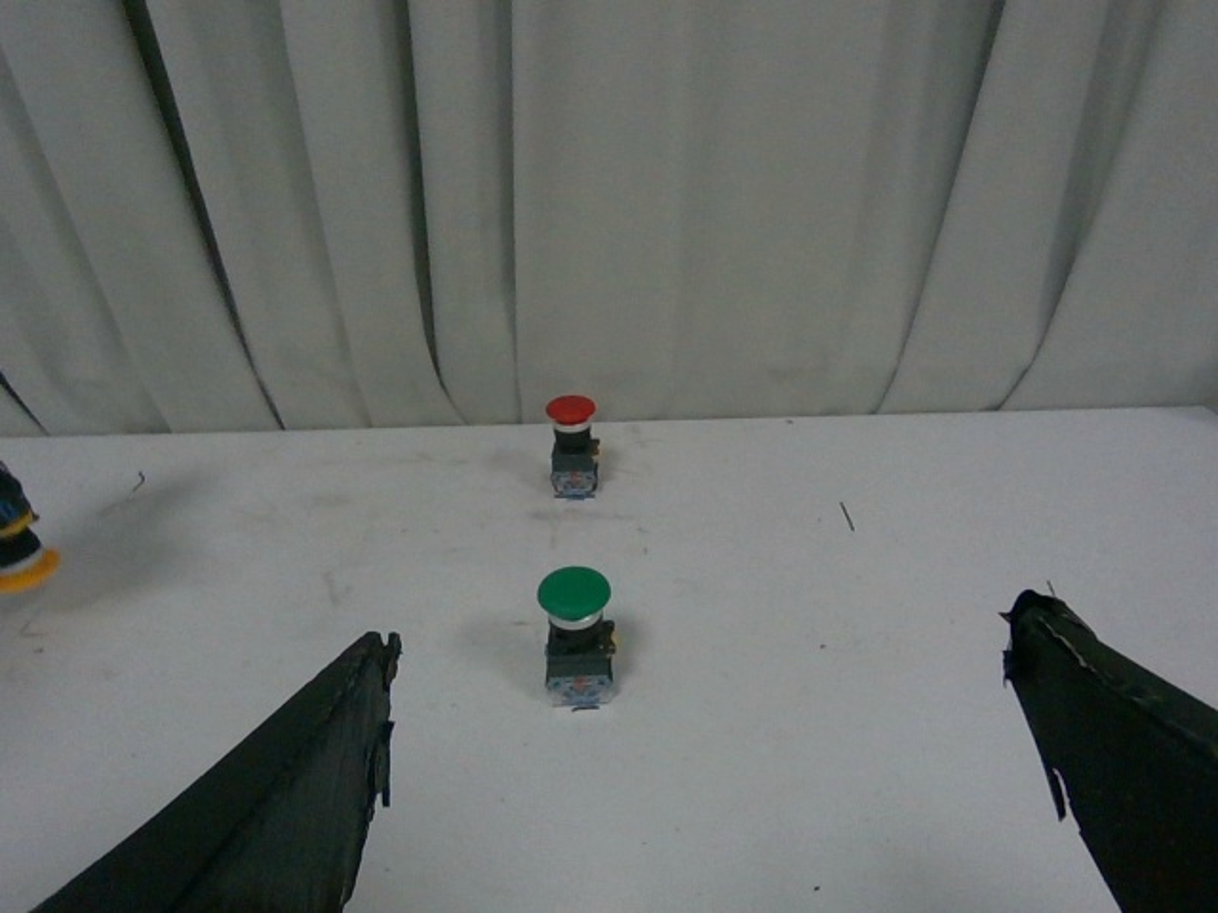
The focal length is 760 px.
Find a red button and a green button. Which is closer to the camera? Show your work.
Red button: pixel (568, 409), depth: about 57.9 cm
Green button: pixel (573, 594), depth: about 39.0 cm
Comparison: 39.0 < 57.9
Answer: green button
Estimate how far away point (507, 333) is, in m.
0.655
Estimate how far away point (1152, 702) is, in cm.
7.8
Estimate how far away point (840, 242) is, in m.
0.602
